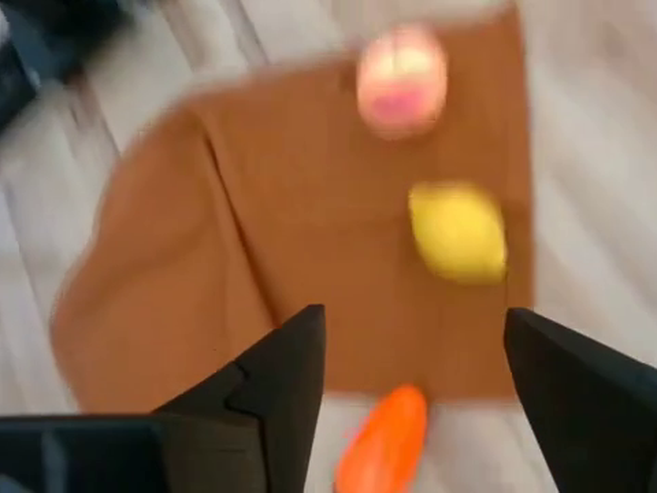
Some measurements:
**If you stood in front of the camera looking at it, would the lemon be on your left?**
yes

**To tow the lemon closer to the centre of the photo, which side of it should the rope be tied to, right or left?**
left

